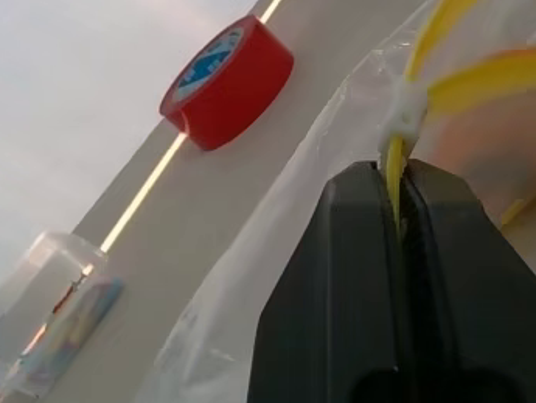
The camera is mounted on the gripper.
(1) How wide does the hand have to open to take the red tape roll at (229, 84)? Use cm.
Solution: 10.3 centimetres
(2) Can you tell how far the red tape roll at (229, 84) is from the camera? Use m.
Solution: 0.468 metres
